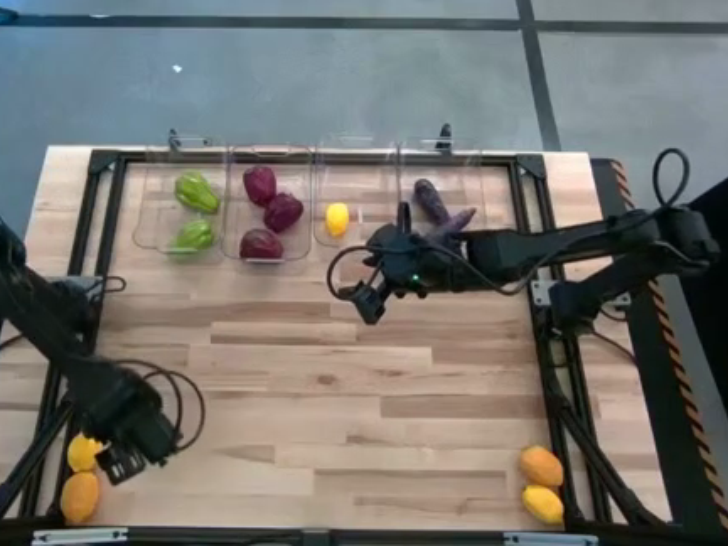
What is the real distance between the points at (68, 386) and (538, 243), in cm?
72.0
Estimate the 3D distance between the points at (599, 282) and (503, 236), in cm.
24.3
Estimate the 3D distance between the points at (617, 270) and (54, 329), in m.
0.789
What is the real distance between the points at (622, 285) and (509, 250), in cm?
22.6
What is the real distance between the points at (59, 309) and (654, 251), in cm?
87.7
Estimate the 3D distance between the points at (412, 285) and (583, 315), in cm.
32.4
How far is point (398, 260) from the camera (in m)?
0.717
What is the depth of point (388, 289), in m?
0.827
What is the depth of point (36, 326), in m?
0.651
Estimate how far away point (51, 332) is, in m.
0.658
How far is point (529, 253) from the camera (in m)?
0.695
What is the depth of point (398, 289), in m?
0.817
